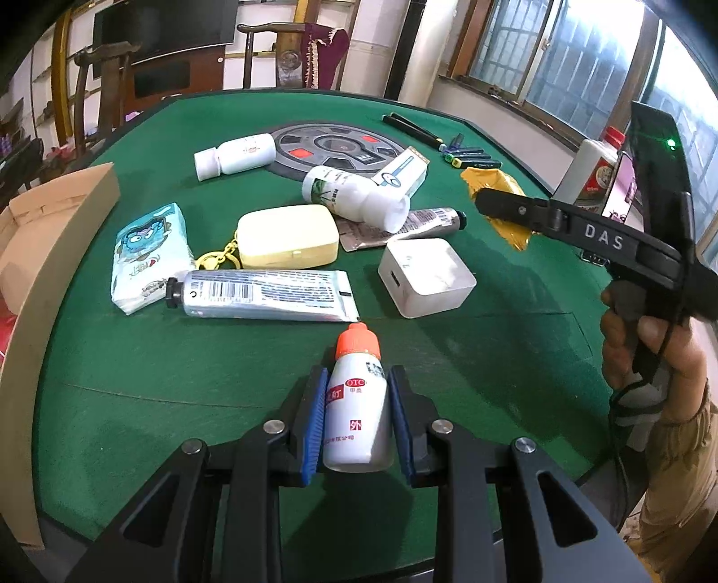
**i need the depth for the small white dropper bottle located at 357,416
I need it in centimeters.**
9 centimeters

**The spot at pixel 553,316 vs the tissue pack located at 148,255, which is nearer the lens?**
the tissue pack located at 148,255

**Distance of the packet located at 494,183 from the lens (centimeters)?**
16 centimeters

